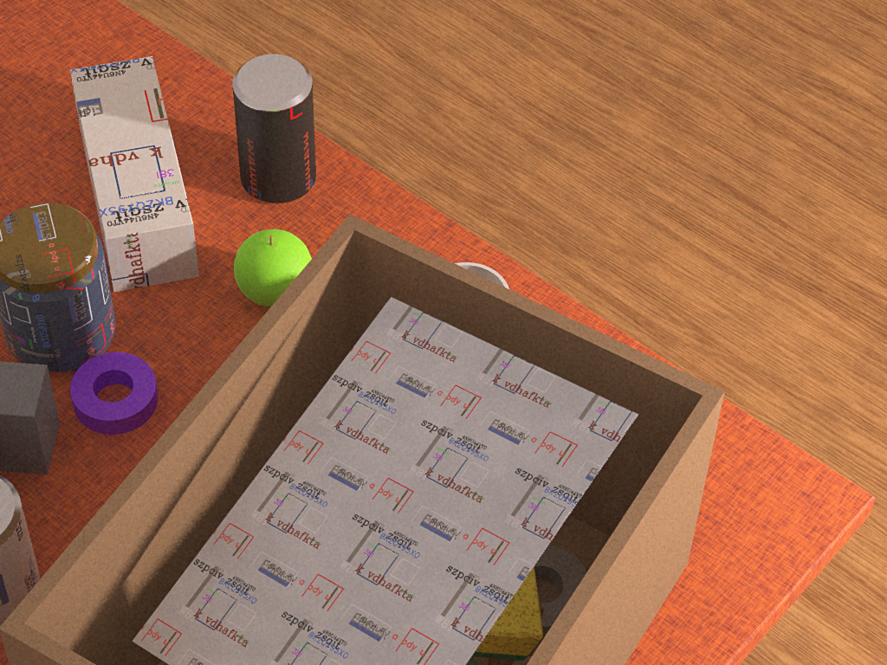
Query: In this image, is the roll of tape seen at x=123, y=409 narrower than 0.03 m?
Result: No
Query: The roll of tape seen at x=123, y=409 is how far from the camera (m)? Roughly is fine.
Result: The roll of tape seen at x=123, y=409 sits about 1.6 m away.
